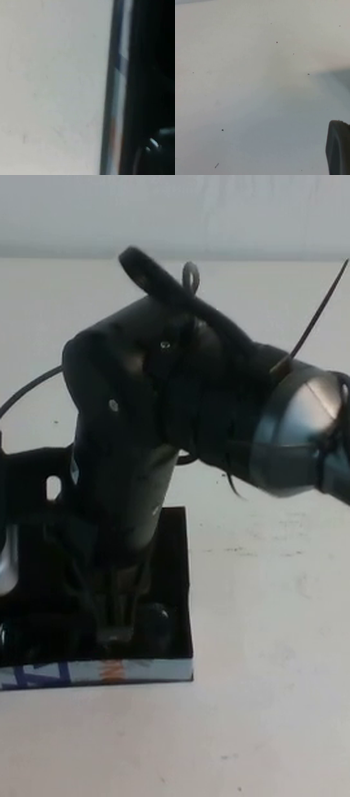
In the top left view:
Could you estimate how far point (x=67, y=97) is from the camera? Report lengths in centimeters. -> 17.5 centimeters
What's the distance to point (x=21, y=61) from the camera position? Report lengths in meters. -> 0.173 meters
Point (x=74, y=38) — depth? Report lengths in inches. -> 6.8 inches
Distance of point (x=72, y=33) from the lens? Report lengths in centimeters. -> 17.1 centimeters
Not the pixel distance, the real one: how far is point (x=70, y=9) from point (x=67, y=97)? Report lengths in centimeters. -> 3.8 centimeters
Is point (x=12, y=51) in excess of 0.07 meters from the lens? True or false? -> True
